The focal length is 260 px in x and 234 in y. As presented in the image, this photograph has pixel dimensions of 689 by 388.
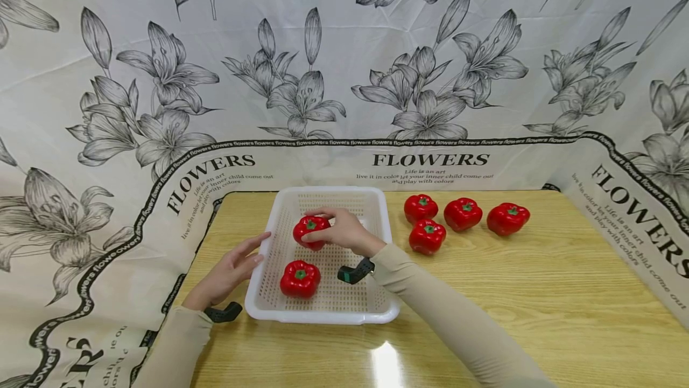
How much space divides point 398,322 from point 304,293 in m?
0.195

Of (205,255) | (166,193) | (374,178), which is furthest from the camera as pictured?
(374,178)

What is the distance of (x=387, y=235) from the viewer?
54.4 centimetres

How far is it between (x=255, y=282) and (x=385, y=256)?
9.72 inches

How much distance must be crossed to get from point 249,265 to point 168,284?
217mm

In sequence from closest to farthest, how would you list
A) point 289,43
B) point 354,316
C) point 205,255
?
point 354,316 < point 289,43 < point 205,255

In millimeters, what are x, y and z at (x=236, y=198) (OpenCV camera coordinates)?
(-292, 16, 778)

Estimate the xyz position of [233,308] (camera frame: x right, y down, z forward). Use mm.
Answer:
(-182, 231, 471)

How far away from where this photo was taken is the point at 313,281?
1.628 ft

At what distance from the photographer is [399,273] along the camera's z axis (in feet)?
1.304

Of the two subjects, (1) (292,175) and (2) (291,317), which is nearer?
(2) (291,317)

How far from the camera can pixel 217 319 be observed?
18.11 inches

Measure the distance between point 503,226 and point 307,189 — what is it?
482mm

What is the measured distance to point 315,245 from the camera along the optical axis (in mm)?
550

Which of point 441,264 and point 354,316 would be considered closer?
point 354,316

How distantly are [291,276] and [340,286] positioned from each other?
0.122 metres

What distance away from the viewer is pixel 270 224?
58.4 cm

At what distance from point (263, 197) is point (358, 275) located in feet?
1.548

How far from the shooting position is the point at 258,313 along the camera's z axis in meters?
0.432

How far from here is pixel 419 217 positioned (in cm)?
62.2

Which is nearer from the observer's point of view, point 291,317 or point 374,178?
point 291,317

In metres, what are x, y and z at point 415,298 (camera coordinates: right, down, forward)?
(0.122, 0.175, 0.391)

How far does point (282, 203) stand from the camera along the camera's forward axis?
64.3cm
